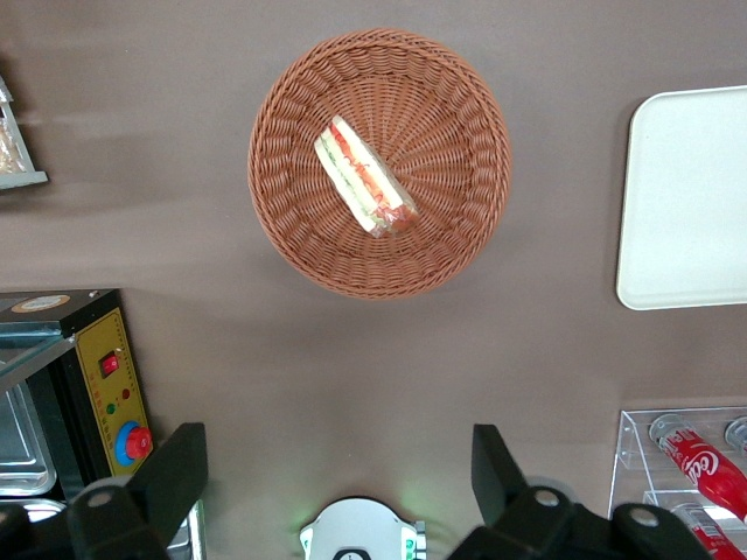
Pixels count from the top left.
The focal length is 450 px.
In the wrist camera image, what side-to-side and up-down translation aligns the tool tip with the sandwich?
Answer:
Right by 0.1 in, up by 4.5 in
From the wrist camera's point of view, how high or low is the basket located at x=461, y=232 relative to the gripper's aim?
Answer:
Up by 2.0 in
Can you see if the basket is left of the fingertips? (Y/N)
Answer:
N
